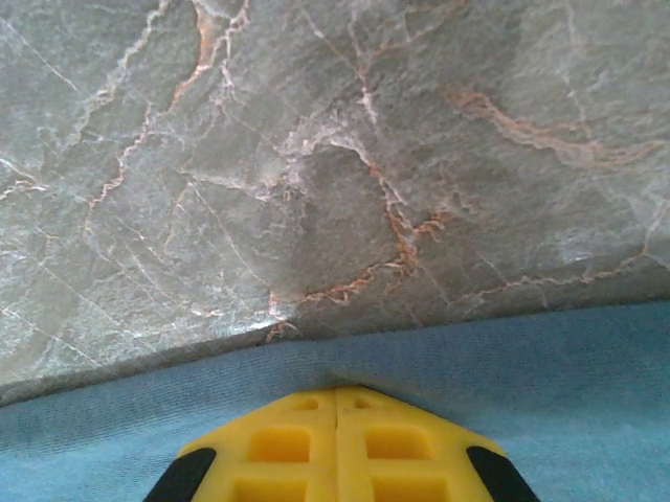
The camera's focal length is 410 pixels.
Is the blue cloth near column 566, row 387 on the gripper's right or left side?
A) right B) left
A) right
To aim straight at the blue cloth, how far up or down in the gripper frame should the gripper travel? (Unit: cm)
up 1.9 centimeters
